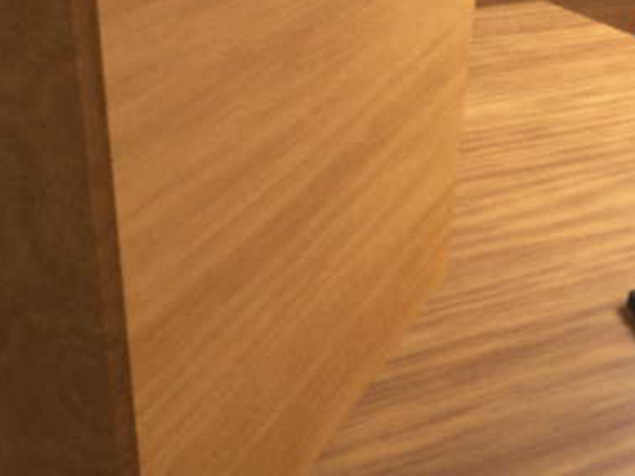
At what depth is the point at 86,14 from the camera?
262mm

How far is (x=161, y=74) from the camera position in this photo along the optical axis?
0.979ft

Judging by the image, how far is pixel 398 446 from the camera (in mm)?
546

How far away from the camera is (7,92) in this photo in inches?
11.11

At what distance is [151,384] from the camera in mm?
341
